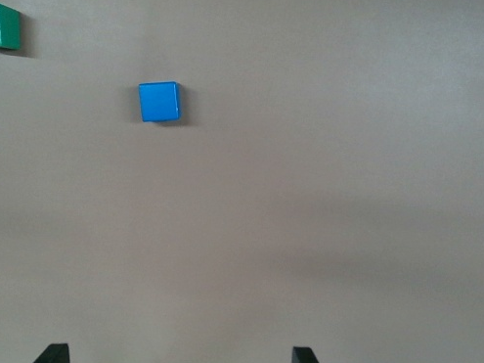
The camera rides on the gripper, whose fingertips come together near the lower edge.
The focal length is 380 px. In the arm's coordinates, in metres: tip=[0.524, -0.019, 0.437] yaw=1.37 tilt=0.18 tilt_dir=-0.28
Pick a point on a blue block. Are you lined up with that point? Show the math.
Blue block: at (160, 104)
Going straight down, the gripper lands at: (203, 173)
Error right in the image ~ -0.056 m
Error up in the image ~ 0.104 m
Image right, in the arm's axes = (cos(yaw), sin(yaw)) = (cos(1.37), sin(1.37)) = (0.199, 0.980)
Image up, in the arm's axes = (-sin(yaw), cos(yaw)) = (-0.980, 0.199)
Move = error right * image right + error up * image up = -0.056 * (0.199, 0.980) + 0.104 * (-0.980, 0.199) = (-0.113, -0.034) m
New position = tip + move = (0.524, -0.019) + (-0.113, -0.034) = (0.411, -0.053) m
Distance to move = sqrt((-0.113)**2 + (-0.034)**2) = 0.118 m
Lined up (within 0.02 m)? 0.118 >= 0.02, so no
